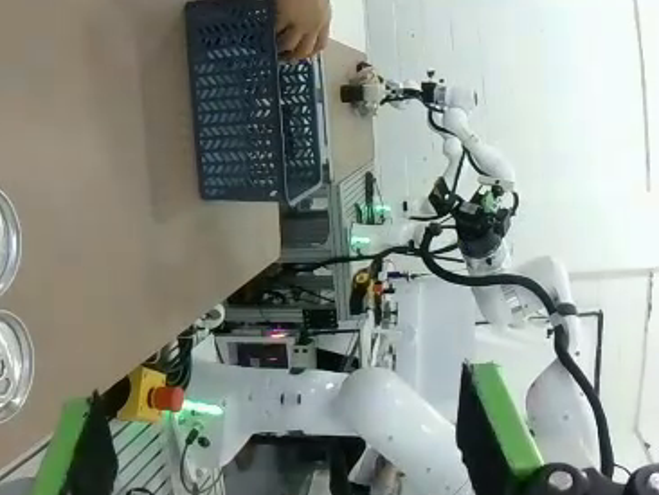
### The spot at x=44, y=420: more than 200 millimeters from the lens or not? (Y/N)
Y

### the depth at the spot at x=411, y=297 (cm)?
It's 303.8 centimeters away.

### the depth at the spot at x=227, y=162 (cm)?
Depth: 86.0 centimeters.

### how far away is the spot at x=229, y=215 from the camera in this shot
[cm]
Close to 98.5 centimeters.

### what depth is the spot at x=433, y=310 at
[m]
About 2.959 meters from the camera.

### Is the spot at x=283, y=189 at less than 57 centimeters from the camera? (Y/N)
N

